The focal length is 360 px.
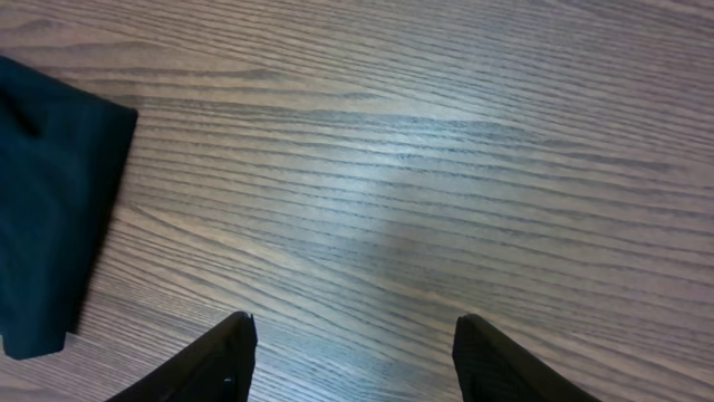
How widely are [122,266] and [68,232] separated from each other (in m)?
0.044

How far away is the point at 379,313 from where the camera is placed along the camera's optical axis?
0.818 ft

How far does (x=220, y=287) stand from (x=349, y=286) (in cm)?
9.6

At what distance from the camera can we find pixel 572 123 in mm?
229

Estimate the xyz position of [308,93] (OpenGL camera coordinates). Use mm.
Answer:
(-31, 74, -251)

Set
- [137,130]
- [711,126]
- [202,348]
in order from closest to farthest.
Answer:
[202,348] < [711,126] < [137,130]

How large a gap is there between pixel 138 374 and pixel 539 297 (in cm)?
29.8

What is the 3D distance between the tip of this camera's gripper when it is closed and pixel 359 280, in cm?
15.7

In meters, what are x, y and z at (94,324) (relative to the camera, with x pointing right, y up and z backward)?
(-0.202, -0.097, -0.280)

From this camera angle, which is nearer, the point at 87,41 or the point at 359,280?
the point at 359,280

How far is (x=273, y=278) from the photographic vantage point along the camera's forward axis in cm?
25.9

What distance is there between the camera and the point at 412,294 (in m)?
0.246

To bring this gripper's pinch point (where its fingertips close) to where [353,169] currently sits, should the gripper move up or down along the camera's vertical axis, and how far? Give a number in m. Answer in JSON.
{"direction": "up", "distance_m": 0.056}

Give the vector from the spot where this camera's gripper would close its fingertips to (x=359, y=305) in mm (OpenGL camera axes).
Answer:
(4, -39, -156)

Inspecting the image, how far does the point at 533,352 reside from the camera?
23.7 centimetres

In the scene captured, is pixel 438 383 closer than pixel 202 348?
No

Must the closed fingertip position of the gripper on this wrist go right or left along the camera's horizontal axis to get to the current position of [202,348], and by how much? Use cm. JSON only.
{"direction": "left", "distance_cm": 2.9}

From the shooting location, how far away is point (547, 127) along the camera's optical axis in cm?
23.1

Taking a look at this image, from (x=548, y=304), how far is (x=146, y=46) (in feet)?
1.102

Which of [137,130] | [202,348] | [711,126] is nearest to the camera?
[202,348]

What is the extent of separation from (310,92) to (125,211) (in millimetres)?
167

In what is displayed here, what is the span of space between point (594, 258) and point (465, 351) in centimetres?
19.1

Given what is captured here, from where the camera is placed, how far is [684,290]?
0.223m

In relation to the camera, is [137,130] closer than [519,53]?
No

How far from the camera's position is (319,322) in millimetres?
255

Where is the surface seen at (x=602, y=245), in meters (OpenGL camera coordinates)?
(0.159, -0.029, -0.229)

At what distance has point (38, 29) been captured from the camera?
0.278 metres
